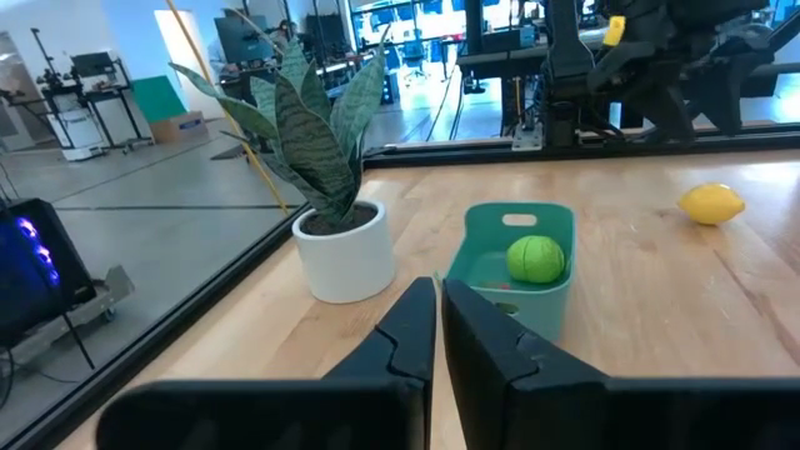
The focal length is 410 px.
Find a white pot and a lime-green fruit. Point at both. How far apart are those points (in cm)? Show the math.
White pot: pixel (348, 258), depth ≈ 37.9 cm
Lime-green fruit: pixel (534, 256), depth ≈ 36.1 cm
Gap across the image ≈ 16.8 cm
Depth gap = 37.9 − 36.1 = 1.8 cm
Distance = √(gap across the image² + depth gap²) = √(16.8² + 1.8²) = 16.9 cm
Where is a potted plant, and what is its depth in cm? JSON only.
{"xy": [309, 131], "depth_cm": 31.6}
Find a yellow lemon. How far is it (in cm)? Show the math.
Position in the image: (713, 204)
Edge pixels: (695, 188), (727, 219)
Size in pixels = √((727 − 695)² + (219 − 188)²) = 45 px
True size ≈ 4.3 cm
Depth = focal length × true size ÷ size in pixels = 410 × 4.3 ÷ 45 = 39.2 cm
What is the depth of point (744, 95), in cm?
80.6
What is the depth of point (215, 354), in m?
0.358
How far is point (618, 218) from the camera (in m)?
0.475
